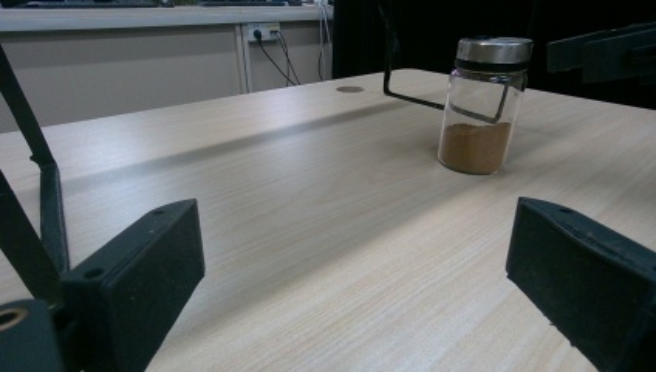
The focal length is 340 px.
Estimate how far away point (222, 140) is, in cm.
37.0
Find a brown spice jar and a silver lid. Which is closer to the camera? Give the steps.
Brown spice jar: at (474, 144), depth ≈ 28.3 cm
Silver lid: at (505, 50), depth ≈ 24.3 cm
Comparison: 24.3 < 28.3
Answer: silver lid
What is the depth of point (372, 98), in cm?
53.3
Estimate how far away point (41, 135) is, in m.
0.291
